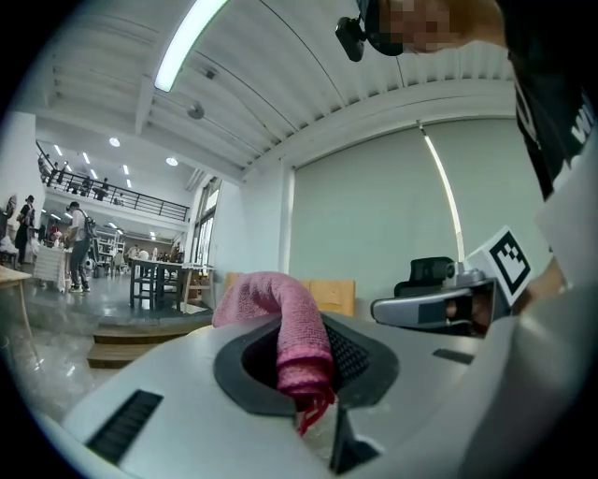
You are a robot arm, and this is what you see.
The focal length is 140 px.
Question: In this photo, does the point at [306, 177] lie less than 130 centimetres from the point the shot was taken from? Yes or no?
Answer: no

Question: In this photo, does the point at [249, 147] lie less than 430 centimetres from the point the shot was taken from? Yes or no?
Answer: yes

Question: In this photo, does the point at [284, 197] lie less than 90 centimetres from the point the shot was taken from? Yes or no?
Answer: no

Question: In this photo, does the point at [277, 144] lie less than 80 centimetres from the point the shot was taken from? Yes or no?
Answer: no

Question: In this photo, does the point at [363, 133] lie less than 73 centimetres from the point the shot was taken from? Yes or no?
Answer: no

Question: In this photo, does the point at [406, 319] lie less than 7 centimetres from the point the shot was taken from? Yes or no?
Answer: no

